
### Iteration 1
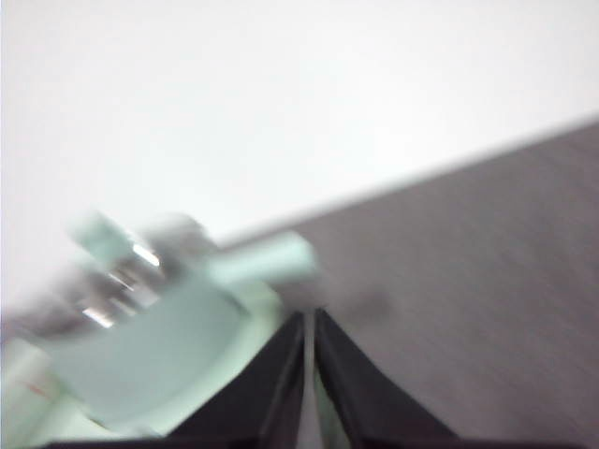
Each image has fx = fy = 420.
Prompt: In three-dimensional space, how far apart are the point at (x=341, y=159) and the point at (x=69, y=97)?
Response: Around 47.6 cm.

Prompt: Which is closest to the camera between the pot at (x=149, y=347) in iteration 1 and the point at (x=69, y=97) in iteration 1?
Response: The pot at (x=149, y=347) in iteration 1, it seems.


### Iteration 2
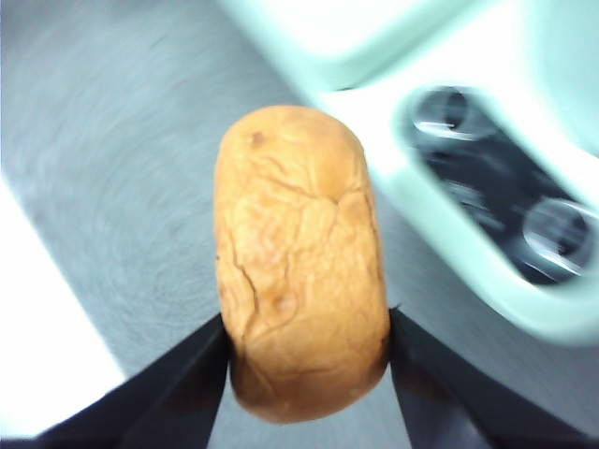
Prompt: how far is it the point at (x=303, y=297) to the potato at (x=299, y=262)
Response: ~0.8 cm

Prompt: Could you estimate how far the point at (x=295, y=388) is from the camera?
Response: Maybe 9.9 cm.

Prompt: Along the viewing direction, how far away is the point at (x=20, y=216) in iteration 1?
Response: Close to 84.5 cm.

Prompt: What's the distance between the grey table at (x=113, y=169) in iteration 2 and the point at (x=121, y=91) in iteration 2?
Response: Close to 6.4 cm.

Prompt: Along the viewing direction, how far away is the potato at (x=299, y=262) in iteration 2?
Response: The camera is 9.9 cm from the potato at (x=299, y=262) in iteration 2.

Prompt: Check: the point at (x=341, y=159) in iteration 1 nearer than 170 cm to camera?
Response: Yep.

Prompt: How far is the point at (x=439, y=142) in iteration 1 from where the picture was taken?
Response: About 70.0 cm from the camera.

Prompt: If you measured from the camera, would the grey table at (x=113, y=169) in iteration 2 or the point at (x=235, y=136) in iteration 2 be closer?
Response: Should be the point at (x=235, y=136) in iteration 2.

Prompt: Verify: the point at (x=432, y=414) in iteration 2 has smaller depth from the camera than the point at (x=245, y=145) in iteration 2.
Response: Yep.

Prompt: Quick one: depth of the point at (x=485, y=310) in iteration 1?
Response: It's roughly 36.9 cm from the lens.

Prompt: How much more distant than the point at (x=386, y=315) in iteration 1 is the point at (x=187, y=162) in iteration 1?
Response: Around 35.4 cm deeper.

